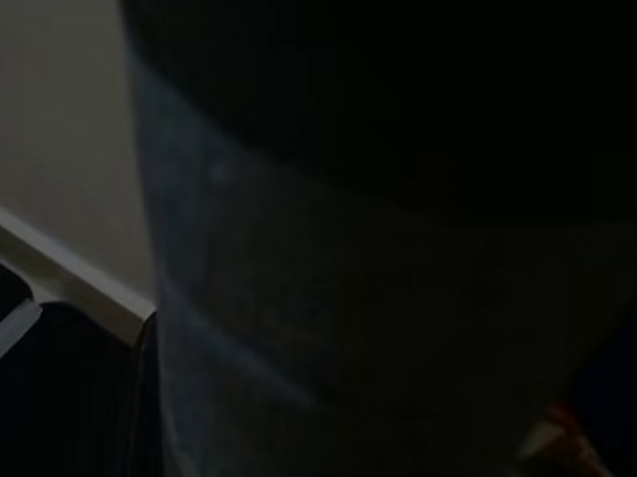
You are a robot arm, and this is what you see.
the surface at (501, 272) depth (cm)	5.8
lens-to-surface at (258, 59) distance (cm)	8.0
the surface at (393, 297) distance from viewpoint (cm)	5.9
